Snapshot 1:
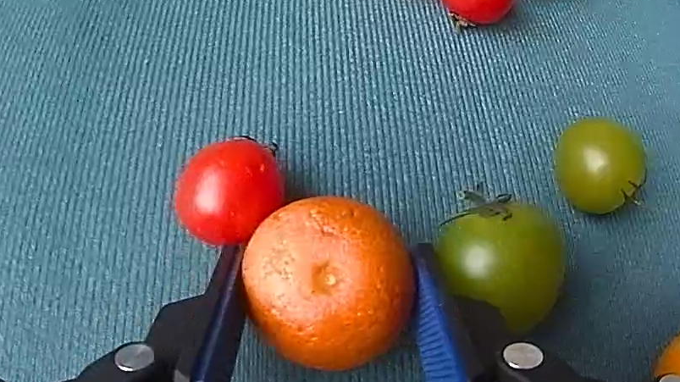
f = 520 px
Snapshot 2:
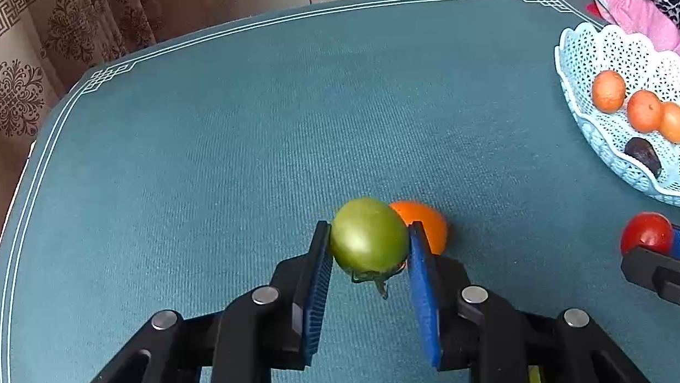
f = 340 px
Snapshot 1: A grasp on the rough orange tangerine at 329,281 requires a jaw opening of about 4 cm.
